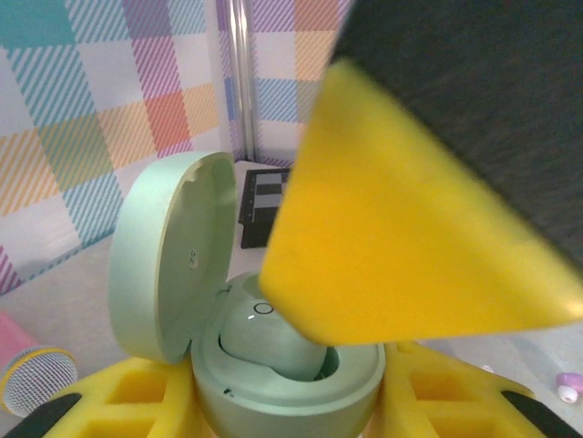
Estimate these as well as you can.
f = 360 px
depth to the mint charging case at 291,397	5.6 centimeters.
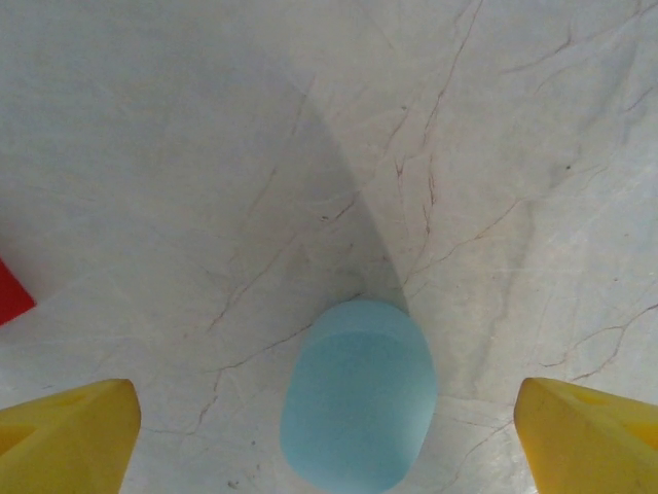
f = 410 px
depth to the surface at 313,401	11.0 centimeters.
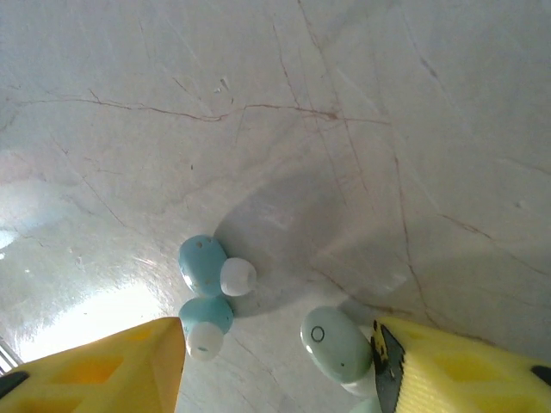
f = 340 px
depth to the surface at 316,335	9.2 centimeters.
